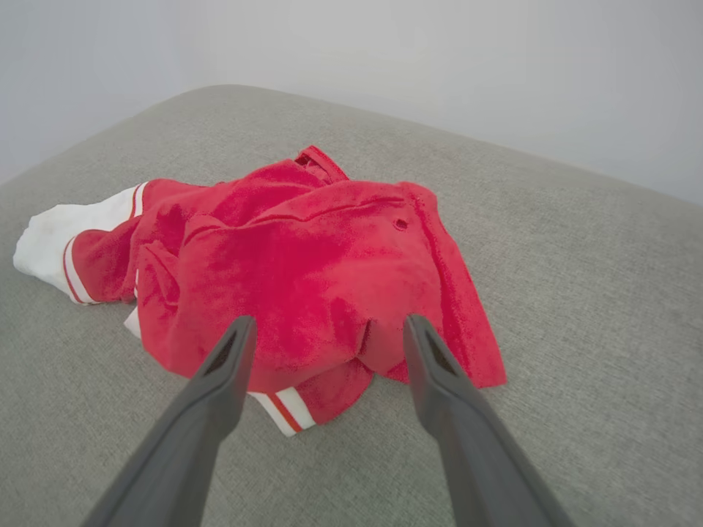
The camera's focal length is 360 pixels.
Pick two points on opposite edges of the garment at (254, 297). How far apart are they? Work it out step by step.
Real span ≈ 14.0 cm
Opposite edges: (226, 183), (288, 434)
Span in pixels = √((288 - 226)² + (434 - 183)²) = 259 px
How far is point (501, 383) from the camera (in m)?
0.182
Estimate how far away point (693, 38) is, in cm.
32.4
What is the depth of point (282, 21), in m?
0.605
